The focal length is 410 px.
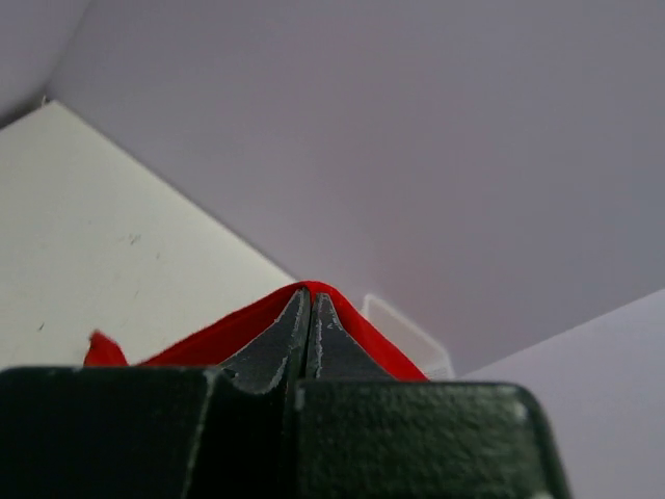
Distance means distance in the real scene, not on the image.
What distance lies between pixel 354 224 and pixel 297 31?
381mm

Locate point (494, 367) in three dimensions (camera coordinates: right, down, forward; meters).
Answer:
(0.452, 0.319, 1.120)

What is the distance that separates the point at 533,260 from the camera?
35.07 inches

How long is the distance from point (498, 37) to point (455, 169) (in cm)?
23.0

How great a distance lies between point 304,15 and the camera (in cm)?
62.3

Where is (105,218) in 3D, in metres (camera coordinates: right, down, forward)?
(-0.377, -0.056, 0.676)

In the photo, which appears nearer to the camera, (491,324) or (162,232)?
(162,232)

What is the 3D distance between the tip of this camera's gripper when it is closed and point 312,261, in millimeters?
790

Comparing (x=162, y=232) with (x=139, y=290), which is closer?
(x=139, y=290)

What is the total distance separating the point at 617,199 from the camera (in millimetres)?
781

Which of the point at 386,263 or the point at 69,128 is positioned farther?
the point at 386,263

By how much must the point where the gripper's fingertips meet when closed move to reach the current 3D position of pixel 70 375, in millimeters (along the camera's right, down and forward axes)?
(-16, -7, -116)

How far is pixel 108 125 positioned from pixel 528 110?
0.760m

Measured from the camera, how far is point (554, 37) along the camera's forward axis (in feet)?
2.016

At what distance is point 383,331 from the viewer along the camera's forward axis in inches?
41.10

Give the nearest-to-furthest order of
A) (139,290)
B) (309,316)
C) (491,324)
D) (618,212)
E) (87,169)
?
(309,316)
(139,290)
(87,169)
(618,212)
(491,324)

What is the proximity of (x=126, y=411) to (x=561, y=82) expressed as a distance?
0.789 meters

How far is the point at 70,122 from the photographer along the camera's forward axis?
28.82 inches

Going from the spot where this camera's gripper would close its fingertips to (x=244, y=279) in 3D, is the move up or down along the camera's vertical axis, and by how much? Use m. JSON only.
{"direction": "down", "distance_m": 0.038}

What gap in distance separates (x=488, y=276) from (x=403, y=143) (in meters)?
0.388

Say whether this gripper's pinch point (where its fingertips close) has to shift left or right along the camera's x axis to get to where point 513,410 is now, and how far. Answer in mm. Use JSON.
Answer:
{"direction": "right", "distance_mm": 20}

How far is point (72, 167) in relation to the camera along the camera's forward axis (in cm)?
68.3

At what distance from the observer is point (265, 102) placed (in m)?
0.714

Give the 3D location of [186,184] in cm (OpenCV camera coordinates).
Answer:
(-29.6, -13.9, 83.1)

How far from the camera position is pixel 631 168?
2.424ft

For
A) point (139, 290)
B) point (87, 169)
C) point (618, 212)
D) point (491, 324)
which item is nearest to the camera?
point (139, 290)

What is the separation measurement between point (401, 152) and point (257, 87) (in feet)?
0.926
